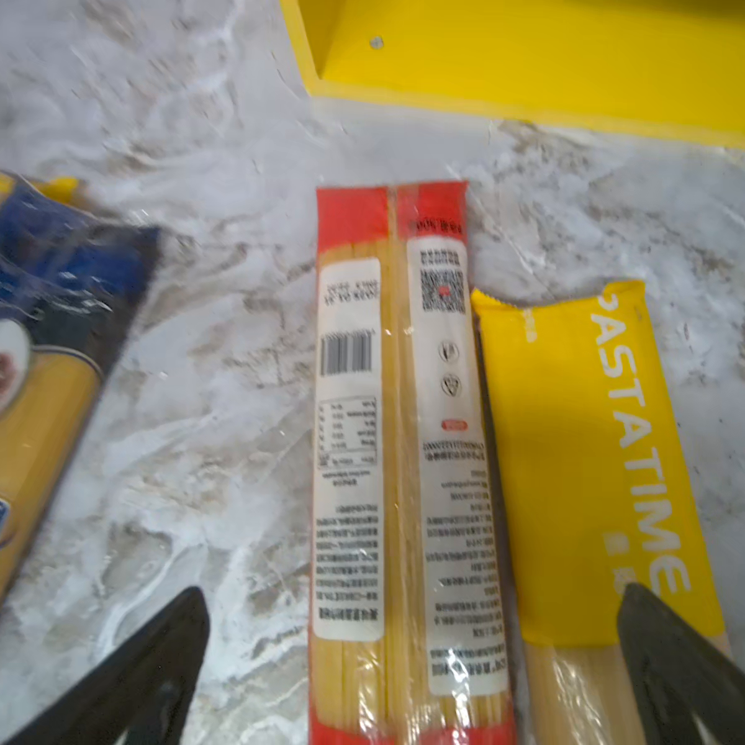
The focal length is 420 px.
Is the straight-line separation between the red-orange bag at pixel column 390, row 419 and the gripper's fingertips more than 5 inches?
No

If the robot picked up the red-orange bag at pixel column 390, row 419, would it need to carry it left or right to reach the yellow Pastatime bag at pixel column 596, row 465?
right

